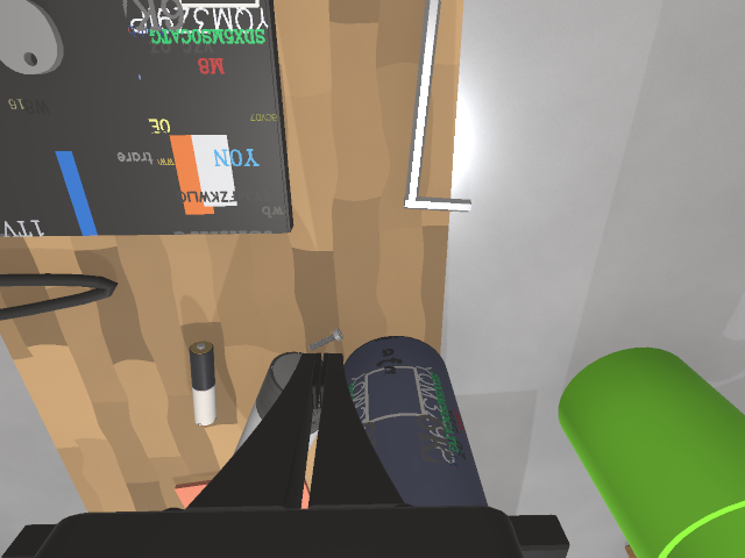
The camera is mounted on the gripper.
* **the battery at (203, 383) sideways correction:** Left: 0.063 m
* **the battery at (203, 383) vertical offset from gripper line, tool frame:** Down: 0.052 m
* **gap fingertips the mug at (660, 452):** 0.138 m
* **nearer to end effector the can at (413, 421) vs the hex key at (421, 120):** The can
* **nearer to end effector the key at (28, 37) vs the bolt at (327, 340):** The bolt
* **the point at (540, 179) lateral side relative to the gripper:** Right
* **depth of the battery at (203, 383):** 0.193 m
* **the point at (540, 179) along-axis distance ahead of gripper:** 0.066 m
